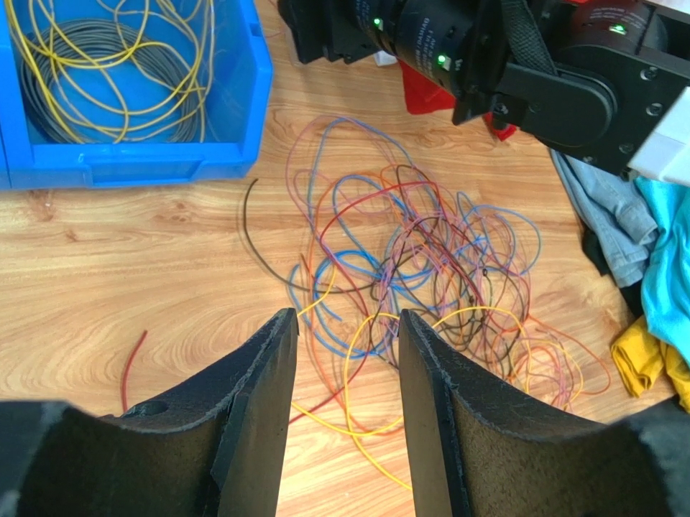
Depth comparison of the surface at [342, 497] and the surface at [54, 268]: the farther is the surface at [342, 497].
Between the surface at [451, 29] and the surface at [121, 400], the one closer to the camera is the surface at [451, 29].
The 3D distance between the surface at [374, 57] and the surface at [451, 29] comes to 30.7cm.
The range from the camera to the surface at [374, 57] is 52.9cm.
Between the surface at [305, 397] and the surface at [328, 68], the one that comes first in depth is the surface at [305, 397].
The surface at [121, 400] and the surface at [328, 68] are 36.9cm apart.
